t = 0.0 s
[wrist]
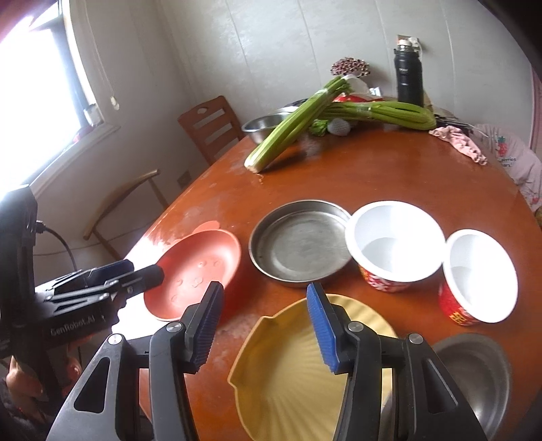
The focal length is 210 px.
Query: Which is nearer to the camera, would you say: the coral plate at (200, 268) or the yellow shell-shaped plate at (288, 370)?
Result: yellow shell-shaped plate
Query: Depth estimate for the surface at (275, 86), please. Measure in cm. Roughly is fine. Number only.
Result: 100
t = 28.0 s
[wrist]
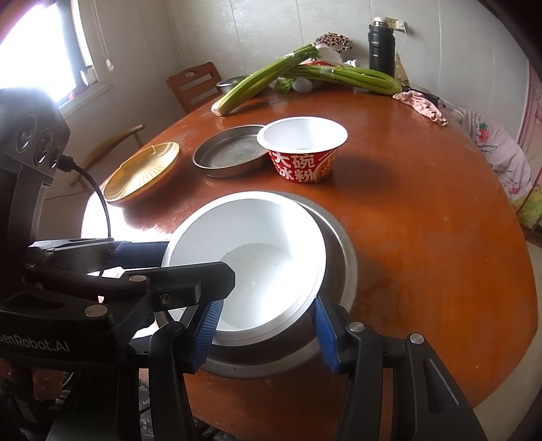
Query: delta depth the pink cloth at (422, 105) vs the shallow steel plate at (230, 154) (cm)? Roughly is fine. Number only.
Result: 6
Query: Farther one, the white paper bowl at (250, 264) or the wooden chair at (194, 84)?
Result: wooden chair
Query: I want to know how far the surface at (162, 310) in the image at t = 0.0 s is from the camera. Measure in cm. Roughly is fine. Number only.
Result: 23
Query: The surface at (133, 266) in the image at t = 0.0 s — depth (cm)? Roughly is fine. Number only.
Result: 20
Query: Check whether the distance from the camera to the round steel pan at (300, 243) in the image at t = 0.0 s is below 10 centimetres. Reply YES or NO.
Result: NO
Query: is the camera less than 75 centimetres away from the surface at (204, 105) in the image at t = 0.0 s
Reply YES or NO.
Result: NO
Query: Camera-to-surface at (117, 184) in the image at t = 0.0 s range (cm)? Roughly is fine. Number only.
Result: 84
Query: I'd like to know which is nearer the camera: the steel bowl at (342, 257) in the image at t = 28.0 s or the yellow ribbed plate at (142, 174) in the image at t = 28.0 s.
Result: steel bowl
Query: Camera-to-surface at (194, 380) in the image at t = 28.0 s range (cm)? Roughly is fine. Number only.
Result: 13
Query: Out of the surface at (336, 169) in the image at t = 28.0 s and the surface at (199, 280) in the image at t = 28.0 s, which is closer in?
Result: surface at (199, 280) in the image at t = 28.0 s
